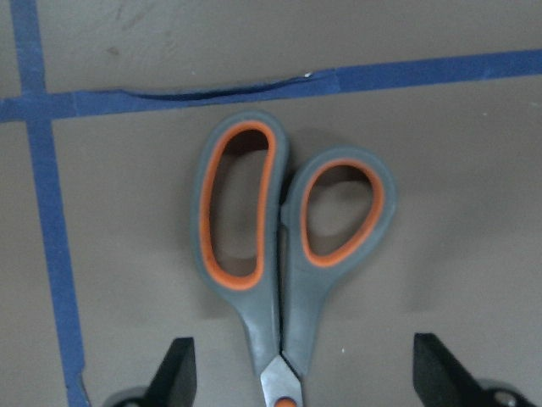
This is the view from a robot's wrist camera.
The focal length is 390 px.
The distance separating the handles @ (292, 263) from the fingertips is 1.4 in.
